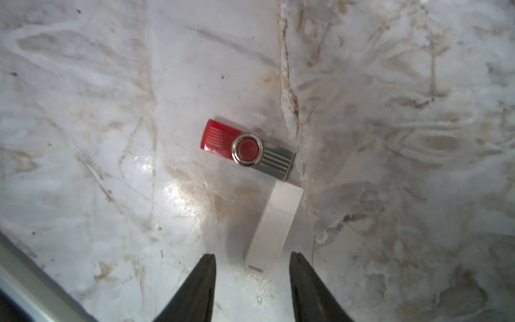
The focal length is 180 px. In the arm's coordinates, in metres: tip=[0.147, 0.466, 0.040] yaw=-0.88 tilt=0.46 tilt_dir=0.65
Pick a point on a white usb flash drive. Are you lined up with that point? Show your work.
White usb flash drive: at (274, 225)
Spot straight below the gripper: (254, 251)
Gap right in the picture ~ 0.011 m
Gap up in the picture ~ 0.015 m
Picture right, in the arm's axes = (cos(yaw), sin(yaw)) = (cos(-0.88), sin(-0.88)) = (0.637, -0.771)
Picture up, in the arm's axes = (-sin(yaw), cos(yaw)) = (0.771, 0.637)
Move = gap right * picture right + gap up * picture up = 0.011 * (0.637, -0.771) + 0.015 * (0.771, 0.637) = (0.019, 0.001) m
Target = tip + move = (0.147, 0.466) + (0.019, 0.001) = (0.166, 0.467) m
Distance to move = sqrt(0.019**2 + 0.001**2) = 0.019 m
Lined up (within 0.02 m)? 0.019 < 0.02, so yes
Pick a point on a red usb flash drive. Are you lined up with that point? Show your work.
Red usb flash drive: at (246, 146)
Spot straight below the gripper: (254, 251)
Gap right in the picture ~ -0.005 m
Gap up in the picture ~ 0.058 m
Picture right, in the arm's axes = (cos(yaw), sin(yaw)) = (cos(-0.88), sin(-0.88)) = (0.637, -0.771)
Picture up, in the arm's axes = (-sin(yaw), cos(yaw)) = (0.771, 0.637)
Move = gap right * picture right + gap up * picture up = -0.005 * (0.637, -0.771) + 0.058 * (0.771, 0.637) = (0.042, 0.041) m
Target = tip + move = (0.147, 0.466) + (0.042, 0.041) = (0.189, 0.507) m
Distance to move = sqrt(0.042**2 + 0.041**2) = 0.059 m
Lined up (within 0.02 m)? 0.059 >= 0.02, so no
